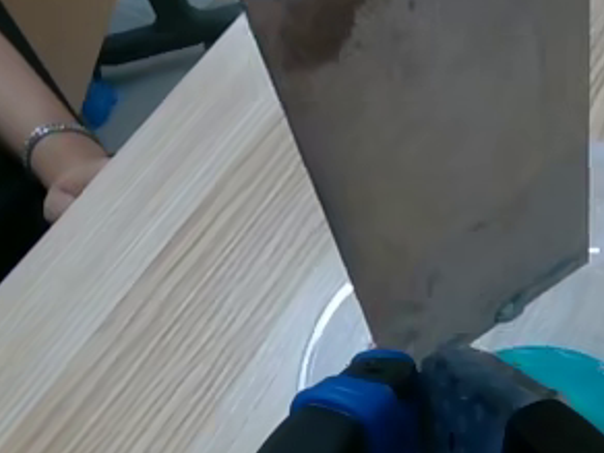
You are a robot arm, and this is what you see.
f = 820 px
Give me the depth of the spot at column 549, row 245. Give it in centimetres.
13.4
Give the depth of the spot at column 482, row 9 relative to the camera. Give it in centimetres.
9.9
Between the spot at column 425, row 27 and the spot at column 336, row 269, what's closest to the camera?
spot at column 425, row 27
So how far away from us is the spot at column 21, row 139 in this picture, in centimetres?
67.2
